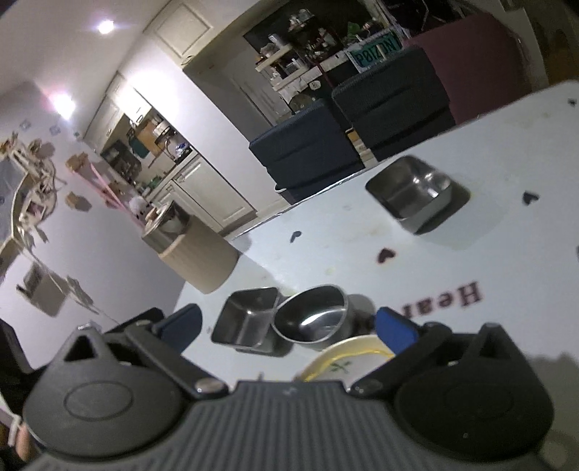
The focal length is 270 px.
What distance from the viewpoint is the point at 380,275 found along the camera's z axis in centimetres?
32.8

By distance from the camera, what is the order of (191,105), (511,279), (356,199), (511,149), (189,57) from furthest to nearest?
(191,105) > (189,57) > (356,199) > (511,149) > (511,279)

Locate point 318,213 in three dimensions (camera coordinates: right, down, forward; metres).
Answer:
(0.046, -0.062, 0.513)

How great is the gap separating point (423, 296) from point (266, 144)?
2.574 ft

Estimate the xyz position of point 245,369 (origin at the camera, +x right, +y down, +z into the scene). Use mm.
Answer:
(-72, 182, 369)

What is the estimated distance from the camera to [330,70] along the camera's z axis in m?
1.496

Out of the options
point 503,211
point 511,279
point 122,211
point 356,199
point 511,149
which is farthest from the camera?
point 122,211

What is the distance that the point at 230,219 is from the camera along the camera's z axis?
264.8 centimetres

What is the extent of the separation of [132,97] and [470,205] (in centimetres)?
236.8

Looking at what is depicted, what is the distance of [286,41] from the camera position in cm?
144.1

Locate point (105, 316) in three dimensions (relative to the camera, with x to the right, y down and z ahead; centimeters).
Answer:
(-70.0, 25.9, 79.9)

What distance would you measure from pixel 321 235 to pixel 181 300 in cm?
43.5

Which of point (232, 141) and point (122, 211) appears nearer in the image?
point (122, 211)

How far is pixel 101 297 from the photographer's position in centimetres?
80.9

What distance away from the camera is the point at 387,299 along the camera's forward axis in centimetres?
29.9

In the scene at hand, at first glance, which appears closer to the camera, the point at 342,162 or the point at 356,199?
the point at 356,199

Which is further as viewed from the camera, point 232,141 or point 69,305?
point 232,141

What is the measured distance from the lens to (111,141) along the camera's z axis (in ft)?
7.258

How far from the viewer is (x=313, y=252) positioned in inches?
17.56

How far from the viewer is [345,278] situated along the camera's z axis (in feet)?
1.199

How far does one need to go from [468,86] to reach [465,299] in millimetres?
1598

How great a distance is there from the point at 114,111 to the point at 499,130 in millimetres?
2634

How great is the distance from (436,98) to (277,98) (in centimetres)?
167.0
